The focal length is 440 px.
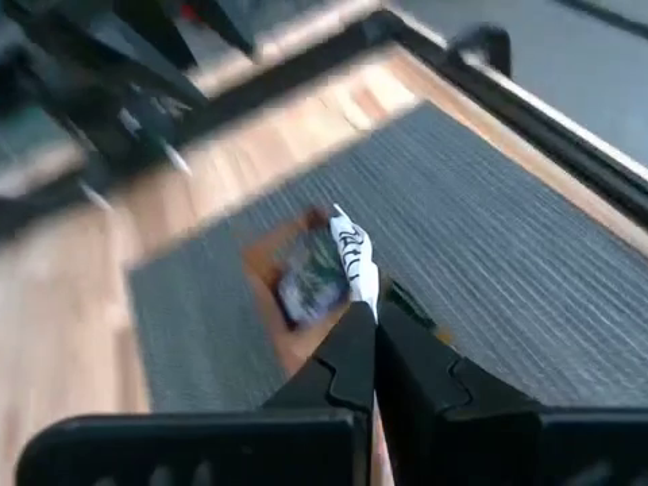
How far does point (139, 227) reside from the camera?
1.577ft

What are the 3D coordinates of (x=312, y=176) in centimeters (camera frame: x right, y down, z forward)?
(-1.1, -6.8, 44.5)

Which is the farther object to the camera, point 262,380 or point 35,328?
point 35,328

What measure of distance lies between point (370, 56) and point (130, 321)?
1.365ft

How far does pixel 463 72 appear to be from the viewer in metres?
0.461

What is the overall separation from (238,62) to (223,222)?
292 mm

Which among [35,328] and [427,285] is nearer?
[427,285]

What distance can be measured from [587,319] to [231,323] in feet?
0.851

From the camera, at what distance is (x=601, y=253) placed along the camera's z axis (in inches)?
11.70

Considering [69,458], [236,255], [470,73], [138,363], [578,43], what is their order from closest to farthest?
[69,458] → [138,363] → [236,255] → [470,73] → [578,43]

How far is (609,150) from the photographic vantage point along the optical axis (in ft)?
1.090

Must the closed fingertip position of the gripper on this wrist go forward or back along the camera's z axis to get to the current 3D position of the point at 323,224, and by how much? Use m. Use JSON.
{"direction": "forward", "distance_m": 0.207}

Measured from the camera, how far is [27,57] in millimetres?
236

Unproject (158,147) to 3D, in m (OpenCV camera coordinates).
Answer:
(-0.201, -0.116, 0.537)

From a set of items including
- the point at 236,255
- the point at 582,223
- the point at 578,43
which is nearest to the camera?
the point at 582,223

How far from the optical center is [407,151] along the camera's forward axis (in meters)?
0.423

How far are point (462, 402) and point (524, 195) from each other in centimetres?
32.8

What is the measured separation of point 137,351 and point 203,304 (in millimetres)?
67

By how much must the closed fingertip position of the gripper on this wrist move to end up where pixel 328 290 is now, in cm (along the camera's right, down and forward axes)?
(-1.0, 1.3, 18.5)

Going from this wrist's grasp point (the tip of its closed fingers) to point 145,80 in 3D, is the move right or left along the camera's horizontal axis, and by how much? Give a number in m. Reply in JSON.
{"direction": "left", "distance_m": 0.106}

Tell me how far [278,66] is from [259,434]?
589 mm

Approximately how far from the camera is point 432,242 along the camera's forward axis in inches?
13.70

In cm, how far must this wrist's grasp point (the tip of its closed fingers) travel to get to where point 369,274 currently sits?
1.5

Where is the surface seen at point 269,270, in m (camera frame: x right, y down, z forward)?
(-0.040, 0.021, 0.328)

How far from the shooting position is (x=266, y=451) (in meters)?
0.035

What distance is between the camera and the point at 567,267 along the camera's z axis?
0.981 ft
